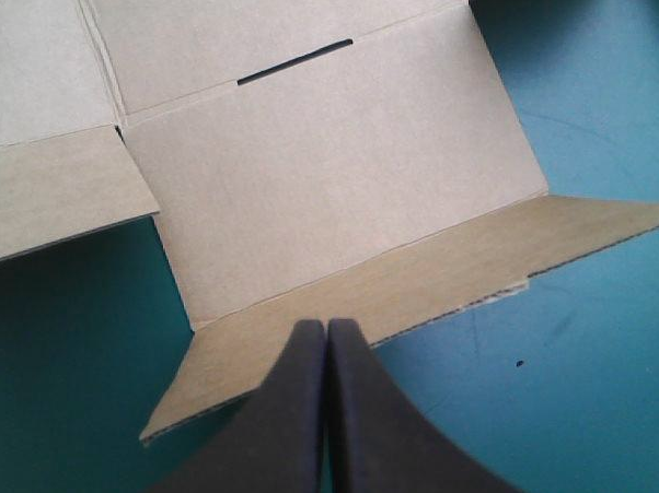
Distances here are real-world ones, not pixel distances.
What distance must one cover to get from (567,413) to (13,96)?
0.961 feet

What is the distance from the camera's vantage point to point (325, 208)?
9.92 inches

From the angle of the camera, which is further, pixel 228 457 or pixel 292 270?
pixel 292 270

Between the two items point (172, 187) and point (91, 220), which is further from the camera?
point (172, 187)

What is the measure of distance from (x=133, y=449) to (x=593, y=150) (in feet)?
0.82

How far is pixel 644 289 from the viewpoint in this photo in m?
0.25

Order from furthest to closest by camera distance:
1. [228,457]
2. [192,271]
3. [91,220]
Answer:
[192,271] → [91,220] → [228,457]

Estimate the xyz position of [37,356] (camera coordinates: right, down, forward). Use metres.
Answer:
(-0.131, 0.049, 0.247)

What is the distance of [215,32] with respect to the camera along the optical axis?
0.851 feet

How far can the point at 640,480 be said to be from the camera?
0.807ft

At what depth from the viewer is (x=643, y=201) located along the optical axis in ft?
0.84

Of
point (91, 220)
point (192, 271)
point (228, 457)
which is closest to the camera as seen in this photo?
point (228, 457)

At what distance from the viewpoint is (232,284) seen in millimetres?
249

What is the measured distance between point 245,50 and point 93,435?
0.19m

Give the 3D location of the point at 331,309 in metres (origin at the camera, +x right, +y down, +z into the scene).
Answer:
(0.001, 0.023, 0.201)

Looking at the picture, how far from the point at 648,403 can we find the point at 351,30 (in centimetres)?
21.9

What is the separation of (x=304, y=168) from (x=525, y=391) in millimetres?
142

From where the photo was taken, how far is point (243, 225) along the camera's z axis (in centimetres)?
25.1

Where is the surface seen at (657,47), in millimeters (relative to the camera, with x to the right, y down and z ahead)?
(159, -97, 262)

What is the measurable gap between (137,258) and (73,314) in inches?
1.46

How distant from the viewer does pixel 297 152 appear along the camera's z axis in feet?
0.83

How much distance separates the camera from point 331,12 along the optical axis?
0.26 metres
